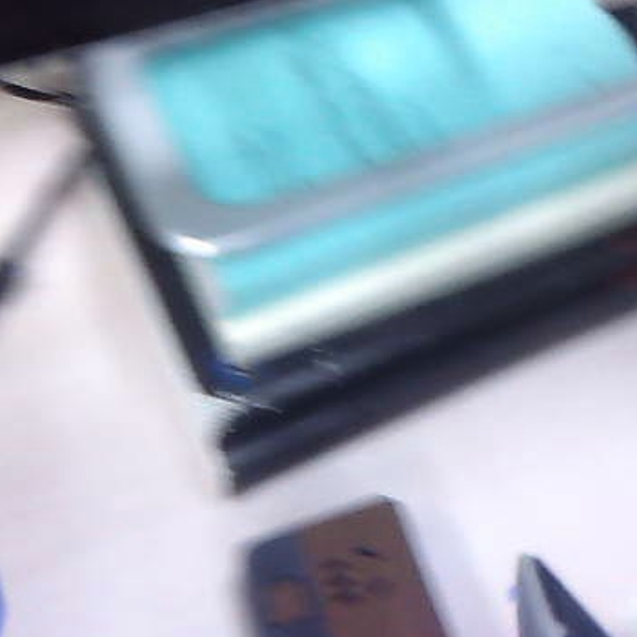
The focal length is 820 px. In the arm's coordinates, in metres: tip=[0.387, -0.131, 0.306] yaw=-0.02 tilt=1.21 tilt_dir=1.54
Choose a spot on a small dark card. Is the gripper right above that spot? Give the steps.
Small dark card: at (348, 590)
Spot straight below the gripper: below the image
Gap right in the image ≈ 0.024 m
Gap up in the image ≈ 0.072 m
Image right, in the arm's axes = (cos(yaw), sin(yaw)) = (cos(-0.02), sin(-0.02)) = (1.000, -0.020)
Image up, in the arm's axes = (-sin(yaw), cos(yaw)) = (0.020, 1.000)
Move = gap right * image right + gap up * image up = 0.024 * (1.000, -0.020) + 0.072 * (0.020, 1.000) = (0.025, 0.072) m
Goal = tip + move = (0.387, -0.131) + (0.025, 0.072) = (0.412, -0.059) m
Distance to move = sqrt(0.025^2 + 0.072^2) = 0.076 m
Lined up (within 0.02 m)? 0.076 >= 0.02, so no
